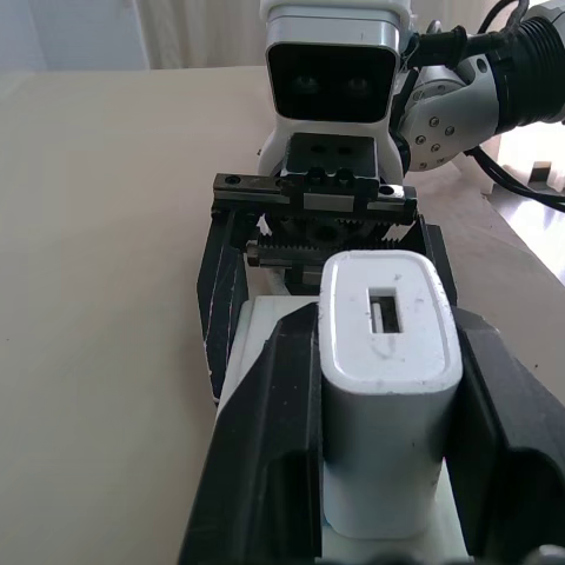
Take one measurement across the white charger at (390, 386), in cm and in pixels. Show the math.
True span ~ 5.5 cm
Endpoints: (390, 251), (390, 538)
Span in pixels = 538 - 251 = 287 px
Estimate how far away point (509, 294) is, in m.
0.229
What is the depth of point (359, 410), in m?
0.071
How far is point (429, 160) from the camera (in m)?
0.264
